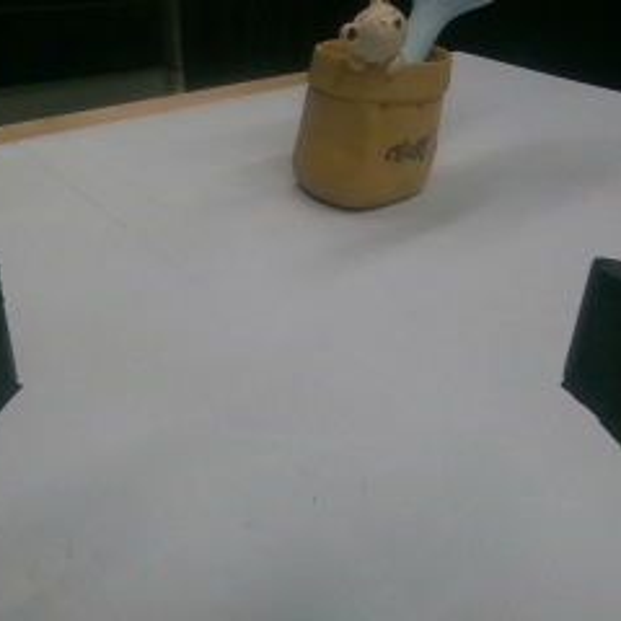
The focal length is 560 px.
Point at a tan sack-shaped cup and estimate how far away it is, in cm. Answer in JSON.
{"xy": [366, 143], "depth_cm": 29.0}
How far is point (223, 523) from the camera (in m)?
0.154
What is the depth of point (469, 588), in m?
0.140
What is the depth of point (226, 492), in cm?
16.2
